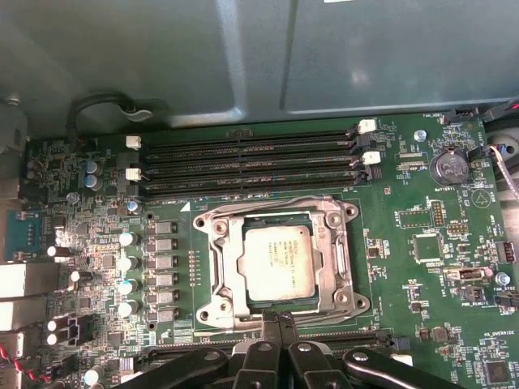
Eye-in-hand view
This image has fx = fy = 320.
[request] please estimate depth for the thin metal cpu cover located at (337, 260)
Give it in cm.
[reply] 19.1 centimeters.
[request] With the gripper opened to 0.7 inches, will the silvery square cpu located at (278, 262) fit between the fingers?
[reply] No.
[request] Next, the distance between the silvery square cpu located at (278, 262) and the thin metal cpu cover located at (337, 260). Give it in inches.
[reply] 1.4 inches.
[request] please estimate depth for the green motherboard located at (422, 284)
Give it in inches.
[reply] 7.6 inches.
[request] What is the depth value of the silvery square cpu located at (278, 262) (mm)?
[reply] 189 millimeters.
